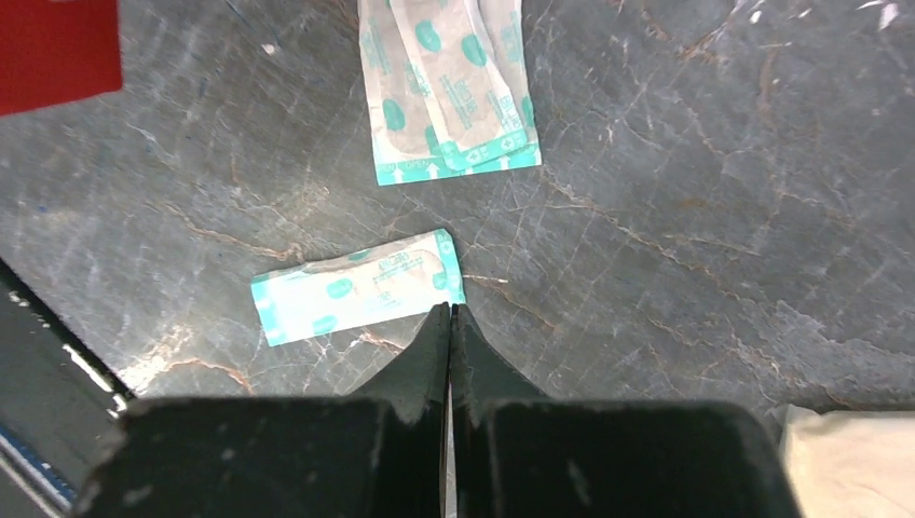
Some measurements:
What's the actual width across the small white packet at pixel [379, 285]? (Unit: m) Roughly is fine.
~0.03 meters
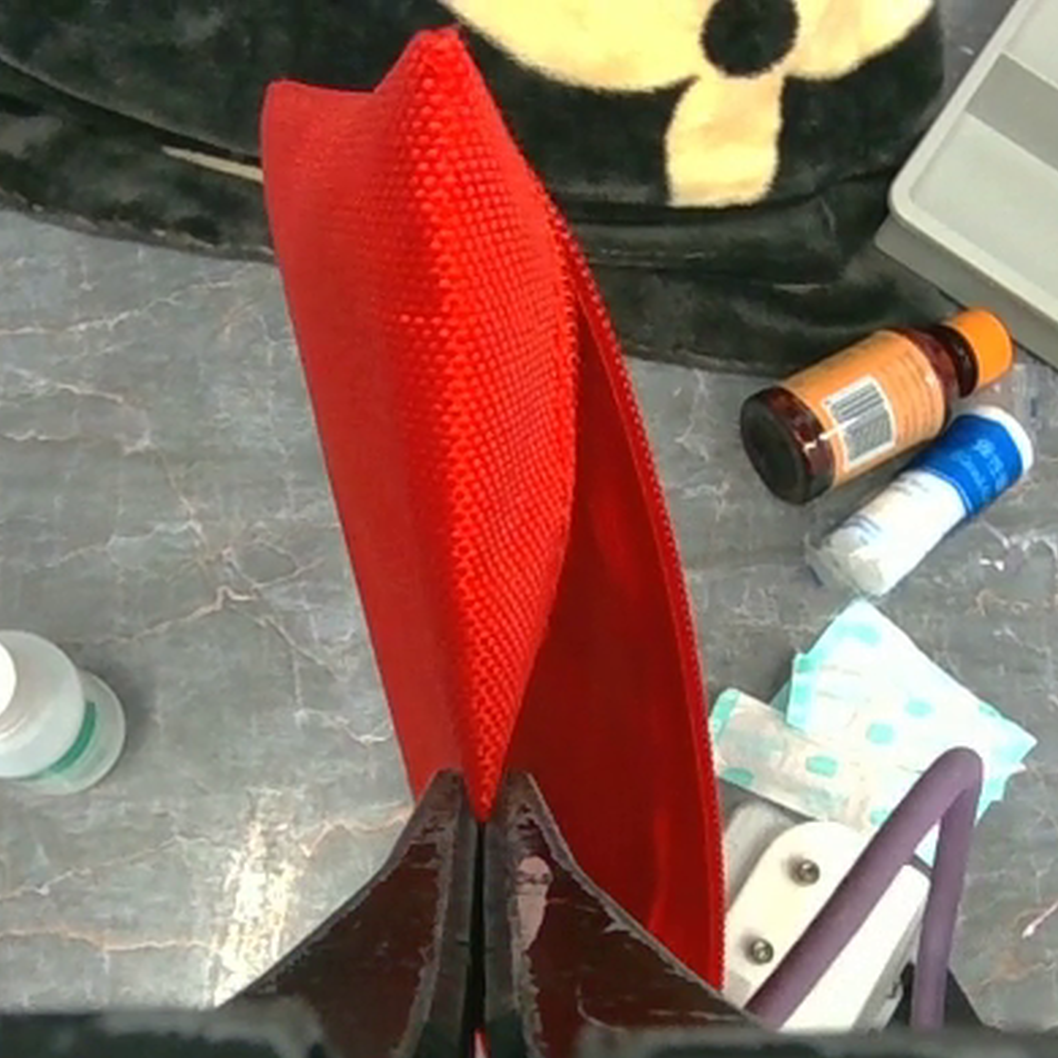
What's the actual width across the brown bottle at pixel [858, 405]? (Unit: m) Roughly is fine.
~0.04 meters
